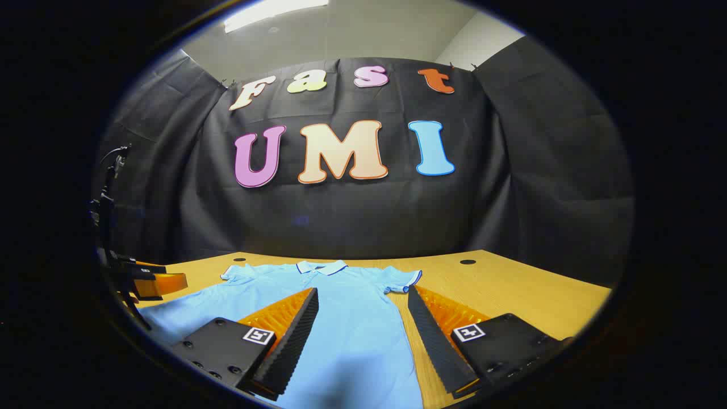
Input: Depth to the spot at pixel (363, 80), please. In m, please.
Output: Estimated at 0.716 m.
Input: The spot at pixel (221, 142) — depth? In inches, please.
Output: 26.3 in, roughly.
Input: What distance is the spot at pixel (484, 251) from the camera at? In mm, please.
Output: The spot at pixel (484, 251) sits about 596 mm away.
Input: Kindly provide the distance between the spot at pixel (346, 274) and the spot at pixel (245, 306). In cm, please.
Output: Around 29.5 cm.
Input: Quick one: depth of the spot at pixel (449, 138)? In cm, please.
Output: Depth: 65.9 cm.
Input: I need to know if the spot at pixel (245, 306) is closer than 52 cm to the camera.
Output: Yes.
